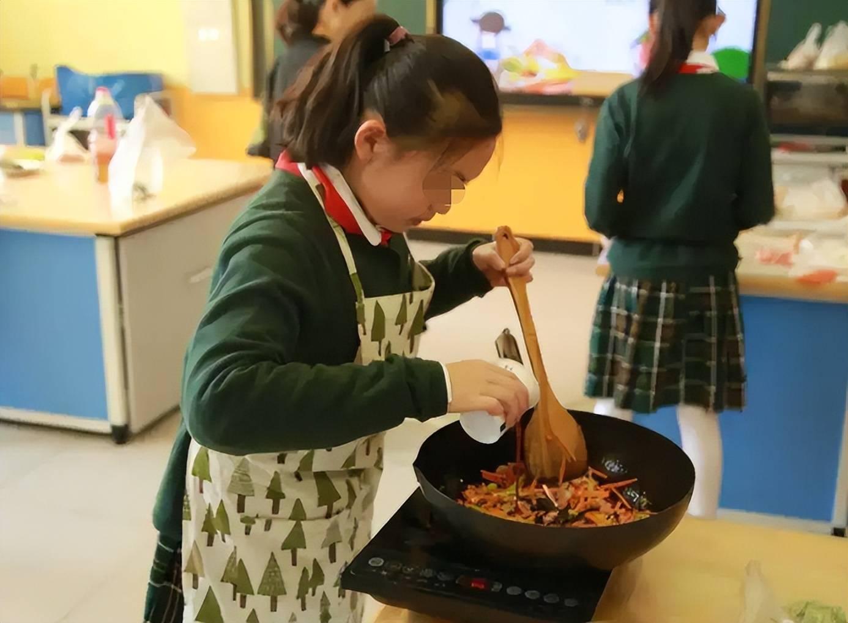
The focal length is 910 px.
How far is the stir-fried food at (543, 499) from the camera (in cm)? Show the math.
Endpoints: (461, 494), (649, 510)
True size ~ 19.1 cm
Size in the image = sqrt((649 - 461)**2 + (510 - 494)**2) = 189 px
Distance = focal length * true size / size in the image = 910 * 19.1 / 189 = 92.0 cm
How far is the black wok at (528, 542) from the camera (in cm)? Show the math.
Endpoints: (416, 479), (694, 488)
True size ~ 27.4 cm
Size in the image = sqrt((694 - 416)**2 + (488 - 479)**2) = 278 px
Distance = focal length * true size / size in the image = 910 * 27.4 / 278 = 89.7 cm
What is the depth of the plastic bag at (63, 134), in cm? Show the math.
Endpoints: (74, 108), (74, 162)
True size ~ 17.6 cm
Size in the image = 162 - 108 = 54 px
Distance = focal length * true size / size in the image = 910 * 17.6 / 54 = 296.6 cm
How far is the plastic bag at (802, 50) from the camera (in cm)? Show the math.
Endpoints: (821, 25), (784, 69)
True size ~ 22.5 cm
Size in the image = sqrt((821 - 784)**2 + (69 - 25)**2) = 57 px
Distance = focal length * true size / size in the image = 910 * 22.5 / 57 = 359.2 cm
